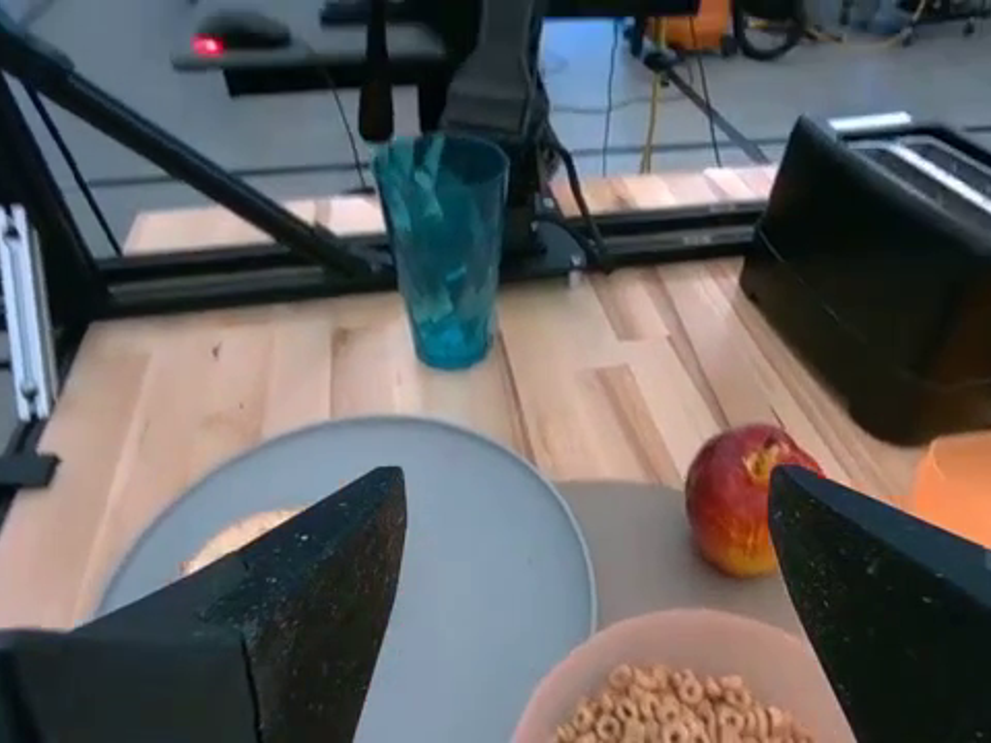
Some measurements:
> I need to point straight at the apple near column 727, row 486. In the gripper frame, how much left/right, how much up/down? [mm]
92 mm to the right, 122 mm down
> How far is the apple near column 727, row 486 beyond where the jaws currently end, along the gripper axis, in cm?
21.3 cm
